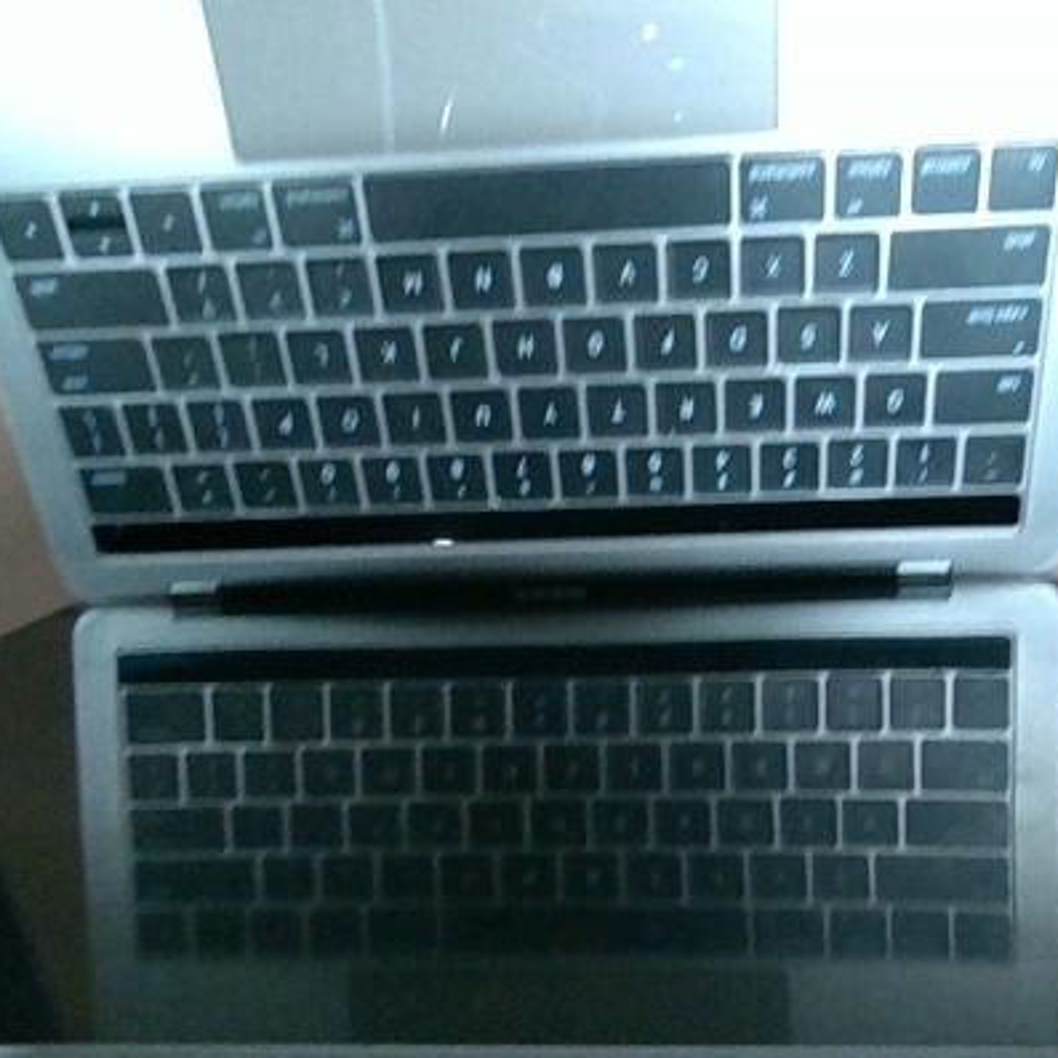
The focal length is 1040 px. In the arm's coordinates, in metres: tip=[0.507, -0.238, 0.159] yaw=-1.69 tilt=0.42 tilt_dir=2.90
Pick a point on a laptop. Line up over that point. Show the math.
Laptop: pixel (478, 315)
Spot straight below the gripper: (602, 745)
Error right in the image ≈ -0.039 m
Error up in the image ≈ 0.066 m
Image right, in the arm's axes = (cos(yaw), sin(yaw)) = (cos(-1.69), sin(-1.69)) = (-0.119, -0.993)
Image up, in the arm's axes = (-sin(yaw), cos(yaw)) = (0.993, -0.119)
Move = error right * image right + error up * image up = -0.039 * (-0.119, -0.993) + 0.066 * (0.993, -0.119) = (0.070, 0.031) m
Goal = tip + move = (0.507, -0.238) + (0.070, 0.031) = (0.577, -0.207) m
Length of the move = sqrt(0.070^2 + 0.031^2) = 0.077 m
Lined up before the move (within 0.02 m)? 0.077 >= 0.02, so no
